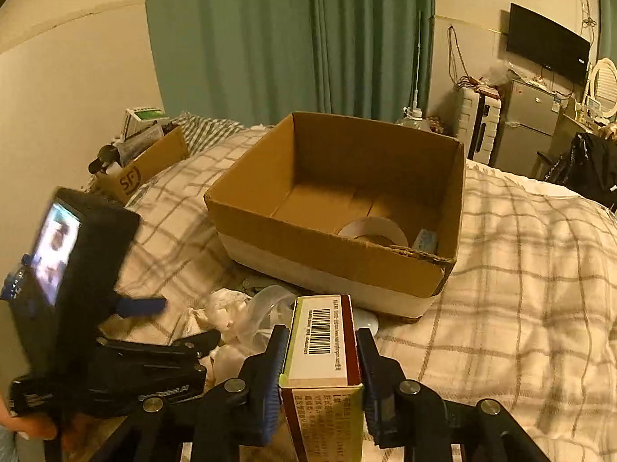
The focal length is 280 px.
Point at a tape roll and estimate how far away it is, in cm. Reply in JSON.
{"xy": [373, 231], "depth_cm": 31.0}
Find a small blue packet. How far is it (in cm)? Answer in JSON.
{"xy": [427, 240], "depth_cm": 25.3}
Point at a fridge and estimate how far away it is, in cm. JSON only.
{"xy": [527, 121], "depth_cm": 124.5}
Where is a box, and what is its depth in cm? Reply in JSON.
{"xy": [340, 214], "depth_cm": 34.8}
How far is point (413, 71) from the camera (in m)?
1.68
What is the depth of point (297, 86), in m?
1.68
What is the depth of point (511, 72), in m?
1.20
